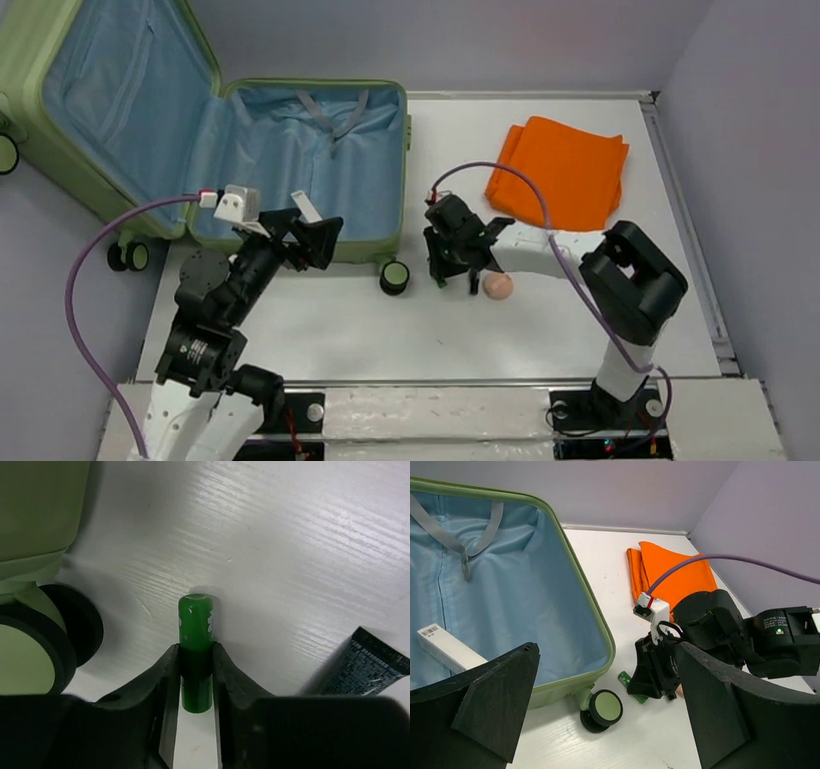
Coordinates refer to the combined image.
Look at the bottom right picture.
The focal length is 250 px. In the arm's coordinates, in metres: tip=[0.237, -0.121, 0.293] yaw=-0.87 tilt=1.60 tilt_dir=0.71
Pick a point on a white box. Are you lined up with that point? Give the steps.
White box: at (448, 648)
Where the gripper would land if it went straight down: (540, 754)
Gap right in the picture: about -0.158 m
Gap up in the picture: about 0.114 m
Picture right, in the arm's axes = (cos(yaw), sin(yaw)) = (cos(-0.87), sin(-0.87)) = (0.645, -0.764)
Picture up, in the arm's axes = (-sin(yaw), cos(yaw)) = (0.764, 0.645)
Move = gap right * picture right + gap up * picture up = -0.158 * (0.645, -0.764) + 0.114 * (0.764, 0.645) = (-0.015, 0.194) m
New position = tip + move = (0.237, -0.121) + (-0.015, 0.194) = (0.222, 0.073) m
Length of the move = sqrt((-0.015)^2 + 0.194^2) = 0.195 m
Lined up (within 0.02 m)? 0.195 >= 0.02, so no
